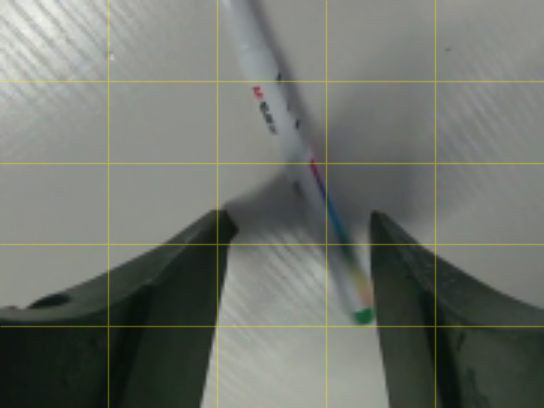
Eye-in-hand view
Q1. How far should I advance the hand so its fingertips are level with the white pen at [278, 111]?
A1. 1.8 cm

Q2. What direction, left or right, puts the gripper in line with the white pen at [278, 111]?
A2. left

